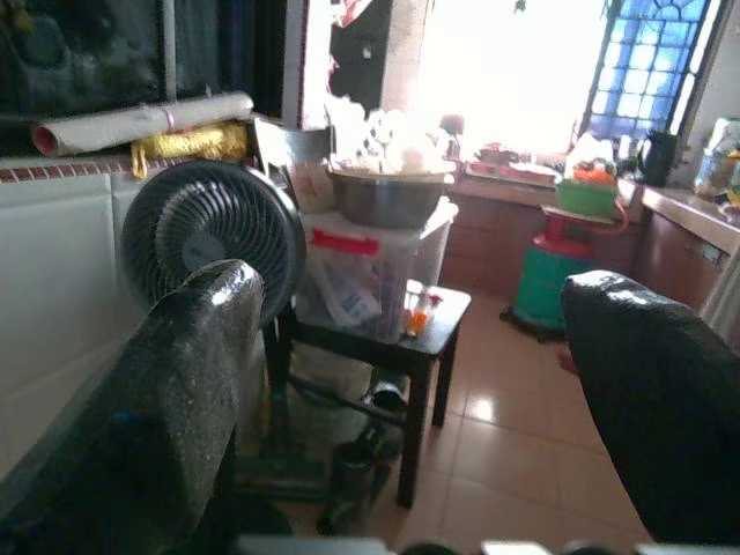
Depth to the spot at pixel (128, 54), please. In inches, please. Roughly is fine.
around 30 inches

Is the spot at pixel (690, 409) further back in the scene than the spot at pixel (416, 331)?
no

How far away from the viewer does the spot at pixel (424, 253) sit, in inches? Roughly is fine.
around 41 inches

Taking depth into account, what's the distance between the spot at pixel (690, 409) and the spot at pixel (593, 383), in inches? Roughly is fine.
around 1 inch

Give me the depth of the spot at pixel (179, 193). In inches, please. Roughly is fine.
around 25 inches

What distance is the spot at pixel (252, 121) from the camera at, in inches? Roughly is fine.
around 39 inches

